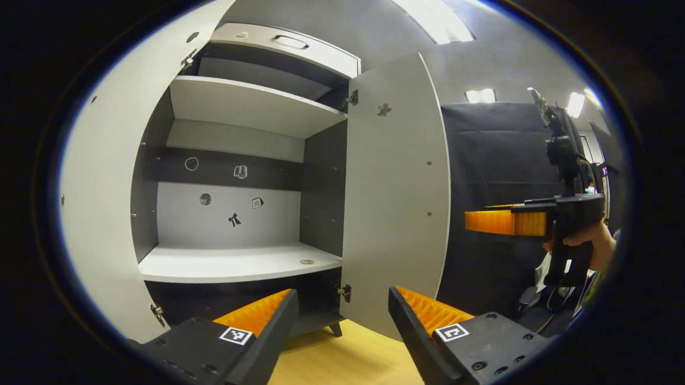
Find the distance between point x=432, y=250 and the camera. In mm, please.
Around 284 mm
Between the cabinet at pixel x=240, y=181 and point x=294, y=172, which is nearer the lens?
The cabinet at pixel x=240, y=181
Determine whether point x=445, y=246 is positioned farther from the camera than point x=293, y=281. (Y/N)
N
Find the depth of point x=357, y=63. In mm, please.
Around 504 mm
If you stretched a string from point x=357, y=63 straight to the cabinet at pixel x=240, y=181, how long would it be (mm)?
Around 596 mm
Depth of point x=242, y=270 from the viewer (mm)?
Around 313 mm
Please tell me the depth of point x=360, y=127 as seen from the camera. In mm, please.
Around 446 mm
